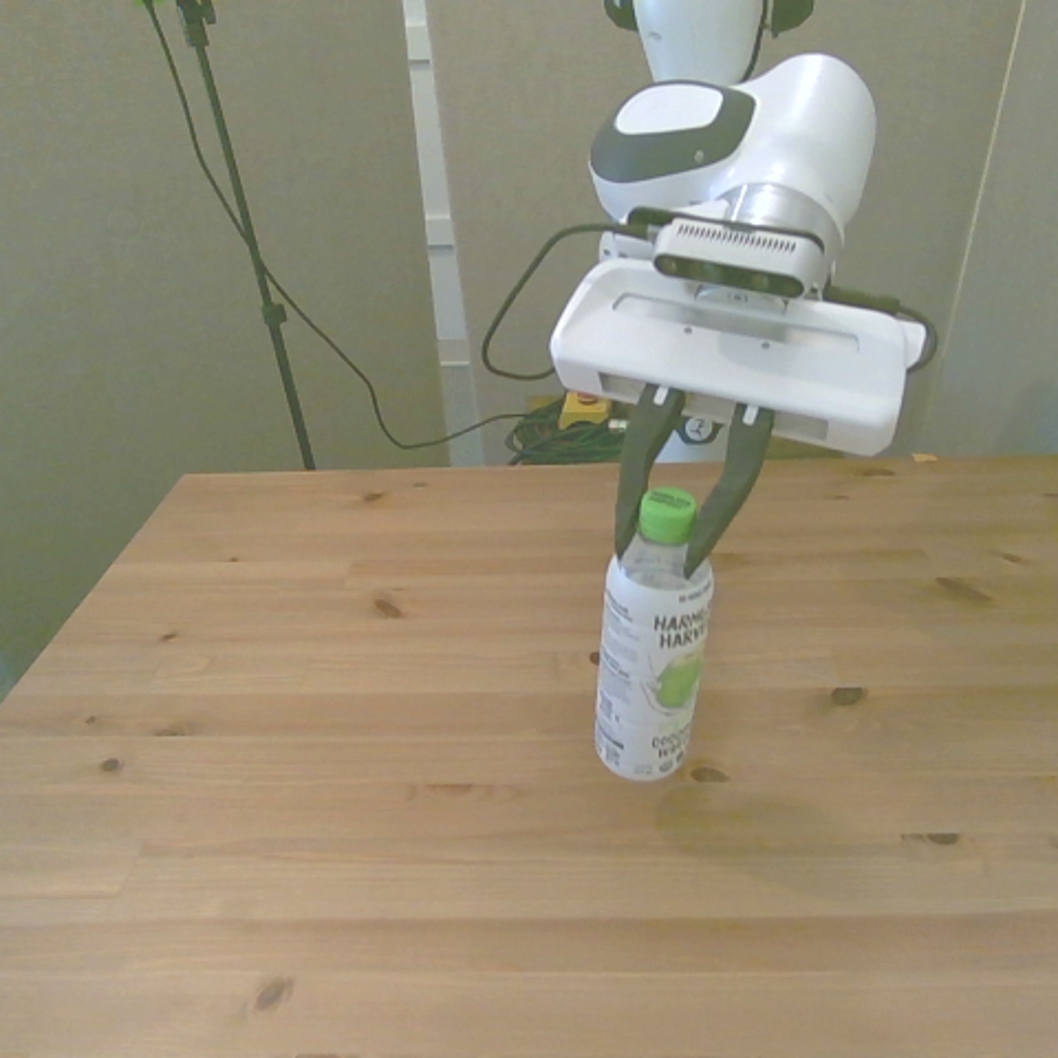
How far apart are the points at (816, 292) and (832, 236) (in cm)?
3.7
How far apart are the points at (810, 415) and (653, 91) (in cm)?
24.7
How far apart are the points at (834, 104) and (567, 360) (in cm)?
22.3
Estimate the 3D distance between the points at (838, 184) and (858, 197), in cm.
2.3
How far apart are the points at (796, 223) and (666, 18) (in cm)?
28.7
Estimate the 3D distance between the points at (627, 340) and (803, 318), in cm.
9.9
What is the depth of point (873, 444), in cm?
46.0
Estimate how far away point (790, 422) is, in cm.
48.6
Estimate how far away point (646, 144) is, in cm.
52.9
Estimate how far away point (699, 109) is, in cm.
52.6
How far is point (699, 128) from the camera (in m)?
0.520
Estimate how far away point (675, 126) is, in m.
0.525
